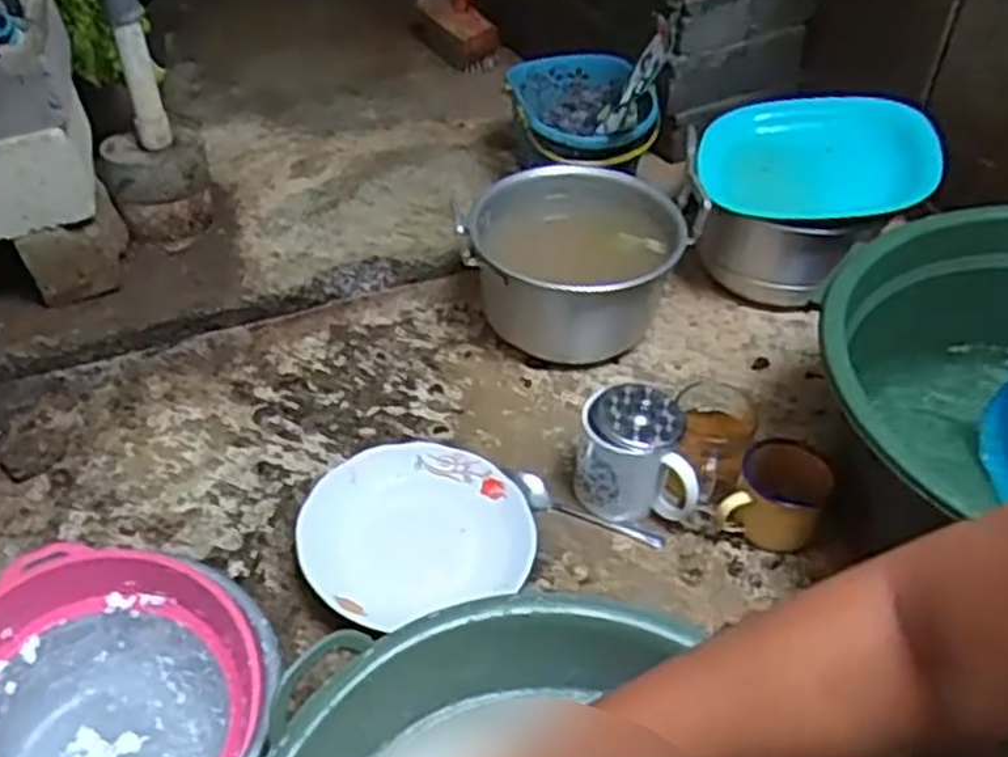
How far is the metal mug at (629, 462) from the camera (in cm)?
79.6
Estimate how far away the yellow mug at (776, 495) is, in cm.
77.8
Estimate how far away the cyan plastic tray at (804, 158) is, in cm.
96.4
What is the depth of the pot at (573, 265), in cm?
96.0
